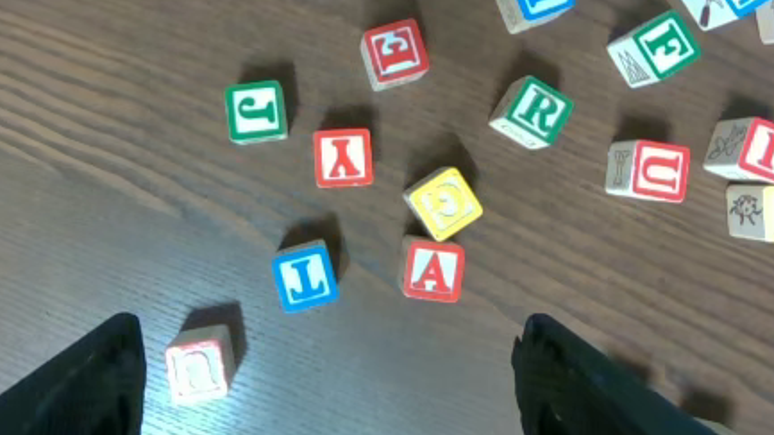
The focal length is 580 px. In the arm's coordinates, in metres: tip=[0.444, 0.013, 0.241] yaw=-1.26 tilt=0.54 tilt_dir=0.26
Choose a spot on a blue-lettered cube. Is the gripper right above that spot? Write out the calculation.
Blue-lettered cube: pixel (304, 267)
Spot straight below the gripper: (310, 233)
Offset right in the picture ≈ -0.003 m
Offset up in the picture ≈ -0.016 m
Picture right, in the arm's axes = (cos(yaw), sin(yaw)) = (cos(-1.26), sin(-1.26)) = (0.306, -0.952)
Picture up, in the arm's axes = (-sin(yaw), cos(yaw)) = (0.952, 0.306)
Move = offset right · picture right + offset up · picture up = -0.003 · (0.306, -0.952) + (-0.016) · (0.952, 0.306) = (-0.016, -0.002) m
Goal = tip + move = (0.444, 0.013) + (-0.016, -0.002) = (0.428, 0.011) m
Length of the move = √((-0.016)² + (-0.002)²) = 0.016 m
Lined up (within 0.02 m)? 0.016 < 0.02, so yes
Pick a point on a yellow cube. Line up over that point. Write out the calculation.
Yellow cube: pixel (442, 203)
Spot straight below the gripper: (310, 233)
Offset right in the picture ≈ 0.070 m
Offset up in the picture ≈ 0.019 m
Picture right, in the arm's axes = (cos(yaw), sin(yaw)) = (cos(-1.26), sin(-1.26)) = (0.306, -0.952)
Picture up, in the arm's axes = (-sin(yaw), cos(yaw)) = (0.952, 0.306)
Move = offset right · picture right + offset up · picture up = 0.070 · (0.306, -0.952) + 0.019 · (0.952, 0.306) = (0.040, -0.061) m
Goal = tip + move = (0.444, 0.013) + (0.040, -0.061) = (0.484, -0.048) m
Length of the move = √(0.040² + (-0.061)²) = 0.073 m
Lined up before the move (within 0.02 m)? 0.073 ≥ 0.02, so no
